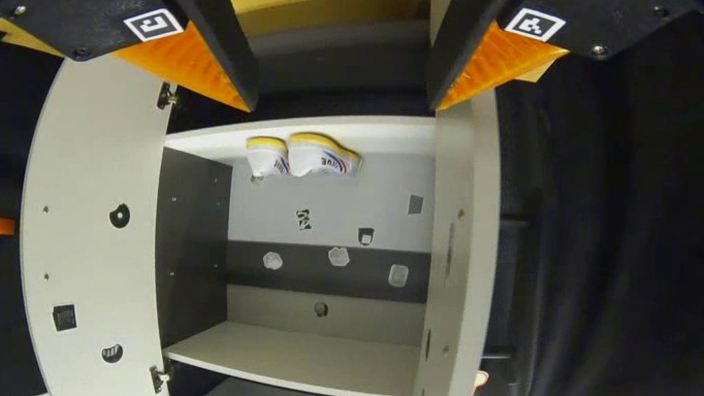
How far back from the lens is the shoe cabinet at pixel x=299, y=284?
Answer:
Around 693 millimetres
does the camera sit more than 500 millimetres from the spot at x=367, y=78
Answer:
Yes
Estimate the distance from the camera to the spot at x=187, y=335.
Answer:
Around 561 millimetres
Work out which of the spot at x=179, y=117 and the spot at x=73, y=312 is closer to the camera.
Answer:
The spot at x=73, y=312
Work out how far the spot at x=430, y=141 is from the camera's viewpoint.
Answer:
Around 502 millimetres
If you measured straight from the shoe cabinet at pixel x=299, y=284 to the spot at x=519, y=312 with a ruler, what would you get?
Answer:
Around 615 millimetres
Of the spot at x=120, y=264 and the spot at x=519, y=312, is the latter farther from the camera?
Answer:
Yes
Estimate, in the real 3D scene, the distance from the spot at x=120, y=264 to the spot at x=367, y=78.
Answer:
Around 587 millimetres
